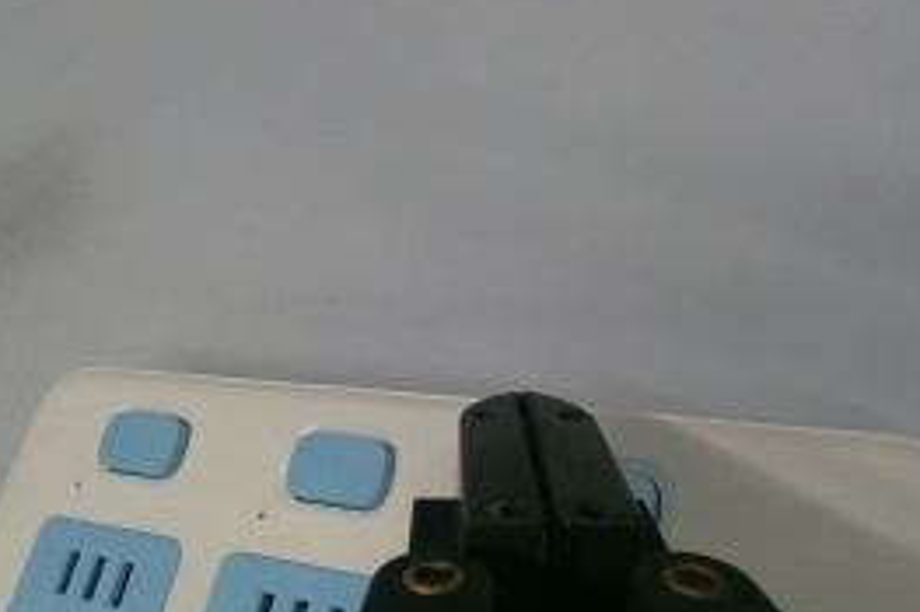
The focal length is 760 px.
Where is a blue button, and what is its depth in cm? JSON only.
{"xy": [141, 449], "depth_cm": 13.9}
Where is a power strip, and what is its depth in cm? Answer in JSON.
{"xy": [201, 519], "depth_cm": 13.0}
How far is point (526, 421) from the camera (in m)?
0.097
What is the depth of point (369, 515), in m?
0.120
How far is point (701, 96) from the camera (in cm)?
16.4
